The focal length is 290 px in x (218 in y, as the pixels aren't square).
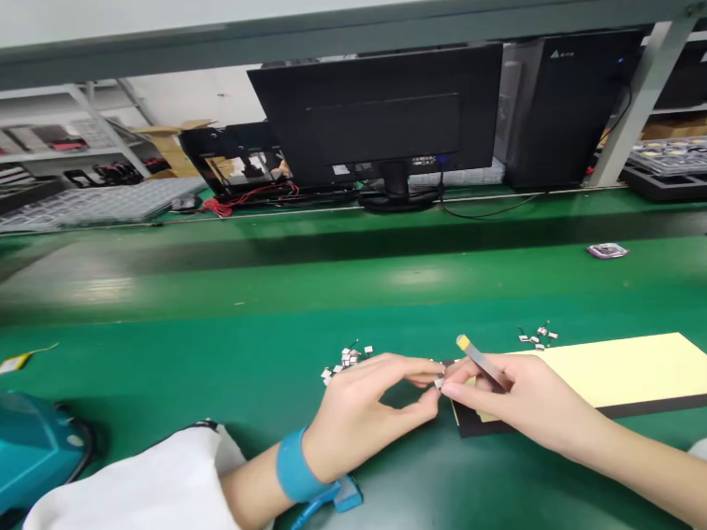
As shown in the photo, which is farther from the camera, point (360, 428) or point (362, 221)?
point (362, 221)

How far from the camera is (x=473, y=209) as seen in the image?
22.82 inches

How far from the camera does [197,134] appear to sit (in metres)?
0.673

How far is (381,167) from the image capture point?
0.635 metres

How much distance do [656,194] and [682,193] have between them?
42mm

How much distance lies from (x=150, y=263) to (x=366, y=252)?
42.9cm

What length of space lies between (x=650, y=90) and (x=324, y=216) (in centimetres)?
69.5

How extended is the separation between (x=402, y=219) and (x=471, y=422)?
49.8 cm

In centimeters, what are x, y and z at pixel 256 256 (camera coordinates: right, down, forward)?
(-19.5, -2.6, 65.7)

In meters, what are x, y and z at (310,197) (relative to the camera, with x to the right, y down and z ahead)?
(-0.102, -0.228, 0.761)

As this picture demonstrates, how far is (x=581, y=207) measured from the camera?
532 millimetres

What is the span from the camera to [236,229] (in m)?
0.752

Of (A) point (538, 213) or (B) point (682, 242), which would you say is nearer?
(B) point (682, 242)

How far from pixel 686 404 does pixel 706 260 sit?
30.2cm

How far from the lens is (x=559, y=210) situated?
1.777 feet

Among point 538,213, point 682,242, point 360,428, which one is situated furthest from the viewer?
point 538,213

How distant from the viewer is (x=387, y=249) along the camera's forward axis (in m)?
0.640

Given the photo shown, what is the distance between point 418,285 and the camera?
42.1 cm

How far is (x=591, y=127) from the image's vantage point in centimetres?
48.5

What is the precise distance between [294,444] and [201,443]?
0.066 meters

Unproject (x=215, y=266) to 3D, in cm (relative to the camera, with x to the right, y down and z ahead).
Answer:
(-26.1, 0.0, 62.6)

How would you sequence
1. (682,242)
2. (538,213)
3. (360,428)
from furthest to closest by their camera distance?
1. (538,213)
2. (682,242)
3. (360,428)
